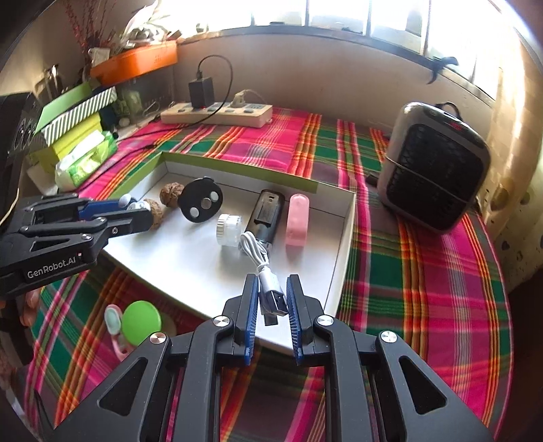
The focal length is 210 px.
Estimate the camera's range to pixel <398, 277>. Answer in a sentence.

It's 16.5 centimeters away.

The power strip seen at <219, 116> and the white cap seen at <229, 230>: which one is nearer to the camera? Tell me briefly.

Should be the white cap.

Tell me how far into the scene the small heater seen at <435, 167> sits, measured from the camera. Tell me briefly.

Depth: 14.8 centimeters.

Quick check: how far is the pink holder seen at <113, 323> from the green-lidded jar seen at <141, 321>? Tell me briefly.

Around 3.2 centimeters.

What is the depth value of pixel <400, 71>? Tell me briefly.

Approximately 28.8 centimeters.

How far off is the green-lidded jar seen at <141, 321> from whoever took this picture? Tell me briefly.

10.8 centimeters, roughly.

How much depth separates the pink holder seen at <113, 323> from the pink case seen at <297, 219>? Answer in a sentence.

That's about 6.5 centimeters.

